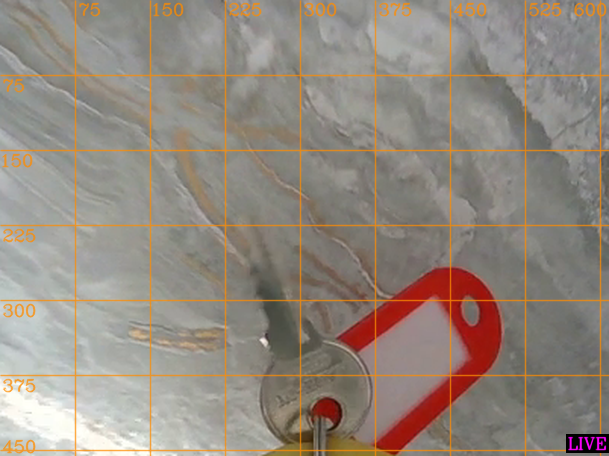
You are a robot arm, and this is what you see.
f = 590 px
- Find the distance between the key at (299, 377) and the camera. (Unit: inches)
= 4.3
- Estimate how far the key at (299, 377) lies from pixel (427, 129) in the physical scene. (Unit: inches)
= 2.8
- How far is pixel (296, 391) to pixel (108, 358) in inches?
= 2.3
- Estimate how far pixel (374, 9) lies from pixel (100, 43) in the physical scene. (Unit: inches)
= 2.6
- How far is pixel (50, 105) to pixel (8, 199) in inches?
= 1.0
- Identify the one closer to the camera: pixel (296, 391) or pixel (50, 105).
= pixel (296, 391)
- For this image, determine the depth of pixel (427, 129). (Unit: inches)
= 5.7
